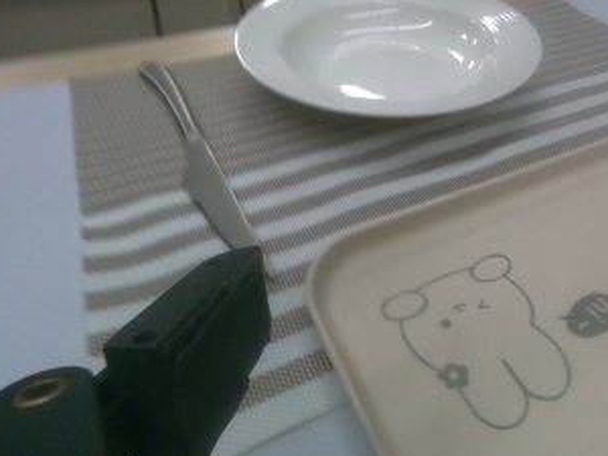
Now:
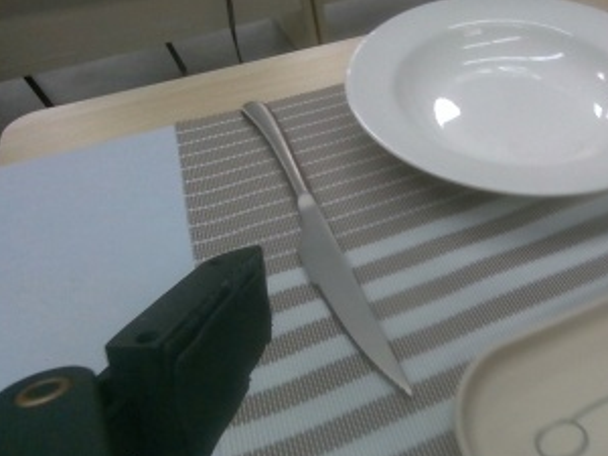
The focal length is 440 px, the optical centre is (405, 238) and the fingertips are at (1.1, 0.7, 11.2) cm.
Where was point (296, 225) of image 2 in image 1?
[182, 156]
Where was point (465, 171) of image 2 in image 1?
[341, 103]
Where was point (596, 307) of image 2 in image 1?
[445, 203]
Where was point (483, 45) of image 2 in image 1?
[365, 16]
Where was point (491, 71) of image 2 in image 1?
[373, 38]
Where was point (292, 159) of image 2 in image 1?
[184, 107]
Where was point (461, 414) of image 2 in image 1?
[312, 289]
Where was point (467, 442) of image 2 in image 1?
[318, 311]
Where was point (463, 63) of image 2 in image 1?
[348, 32]
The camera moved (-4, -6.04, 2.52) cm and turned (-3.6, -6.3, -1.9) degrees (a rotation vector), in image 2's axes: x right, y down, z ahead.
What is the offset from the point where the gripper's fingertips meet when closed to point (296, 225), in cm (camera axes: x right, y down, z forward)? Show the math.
Match in image 1: (182, 156)
Lens distortion: small
Corrected for the turn = (182, 156) rotated by (3.6, 6.3, 1.9) degrees = (240, 125)
Disparity in y = 125 − 225 = -100 px
Pixels from centre = 125 − 238 = -113 px
Depth = (focal length × move down − pixels from centre × move ahead) ÷ disparity = (440 × (-6.04) − (-113) × 2.52) ÷ (-100) = (-2657.6 − (-284.76)) ÷ (-100) = -2372.84 ÷ (-100) = 23.7 cm
Right of the camera = (x − centre x) × depth ÷ focal length = (296 − 405) × 23.7 ÷ 440 = -5.9 cm
Down from the camera = (y − centre y) × depth ÷ focal length = (225 − 238) × 23.7 ÷ 440 = -0.7 cm
Offset = (right, down, depth) − fingertips = (-5.9, -0.7, 23.7) − (1.1, 0.7, 11.2) = (-7.0, -1.4, 12.5) cm
Between the fingers? no
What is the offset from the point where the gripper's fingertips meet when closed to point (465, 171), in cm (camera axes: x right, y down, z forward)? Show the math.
Match in image 1: (341, 103)
Lens distortion: small
Corrected for the turn = (341, 103) rotated by (3.6, 6.3, 1.9) degrees = (394, 72)
Disparity in y = 72 − 171 = -99 px
Pixels from centre = 72 − 238 = -166 px
Depth = (focal length × move down − pixels from centre × move ahead) ÷ disparity = (440 × (-6.04) − (-166) × 2.52) ÷ (-99) = (-2657.6 − (-418.32)) ÷ (-99) = -2239.28 ÷ (-99) = 22.6 cm
Right of the camera = (x − centre x) × depth ÷ focal length = (465 − 405) × 22.6 ÷ 440 = 3.1 cm
Down from the camera = (y − centre y) × depth ÷ focal length = (171 − 238) × 22.6 ÷ 440 = -3.4 cm
Offset = (right, down, depth) − fingertips = (3.1, -3.4, 22.6) − (1.1, 0.7, 11.2) = (2.0, -4.1, 11.4) cm
Between the fingers? no
